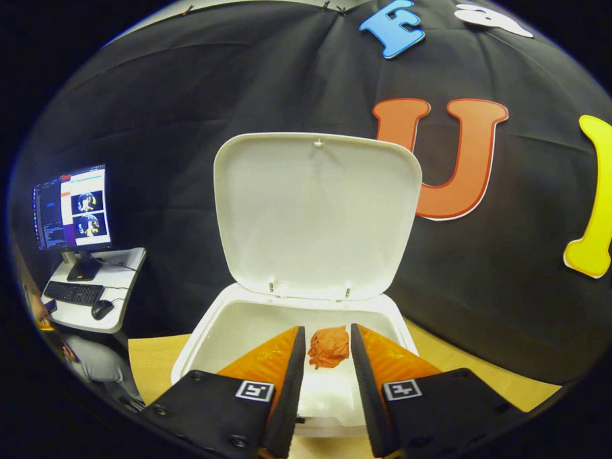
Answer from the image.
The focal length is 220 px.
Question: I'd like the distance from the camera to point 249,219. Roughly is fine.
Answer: 0.23 metres.

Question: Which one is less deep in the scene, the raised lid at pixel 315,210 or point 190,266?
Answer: The raised lid at pixel 315,210.

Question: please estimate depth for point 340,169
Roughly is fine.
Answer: 0.19 metres.

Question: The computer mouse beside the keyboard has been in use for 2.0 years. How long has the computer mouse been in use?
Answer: 2.0 years

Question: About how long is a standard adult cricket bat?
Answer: A standard adult cricket bat is a little under one metre long.

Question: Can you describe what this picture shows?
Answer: A gripper reaches into an open white container holding a small crumpled item, in front of a dark cloth with colourful letters, with a computer screen off to the left.

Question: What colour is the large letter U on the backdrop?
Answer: Orange

